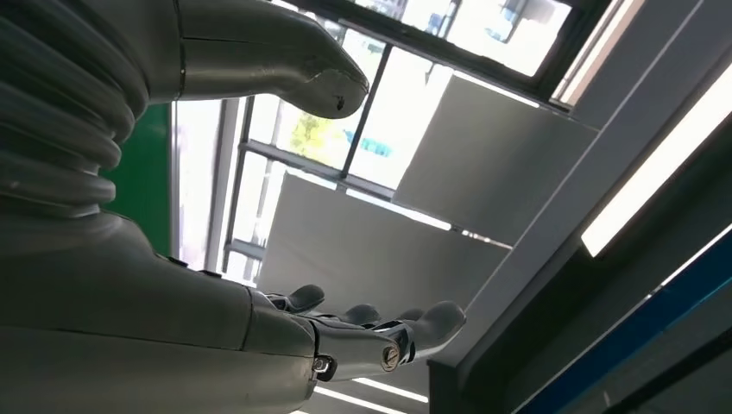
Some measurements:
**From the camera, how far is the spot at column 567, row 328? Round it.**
Roughly 1.99 meters.

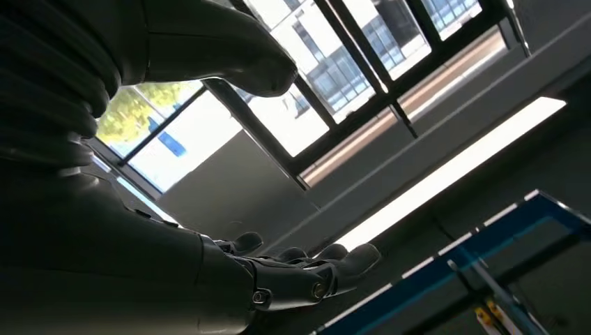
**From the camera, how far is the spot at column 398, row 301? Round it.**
Roughly 1.38 meters.

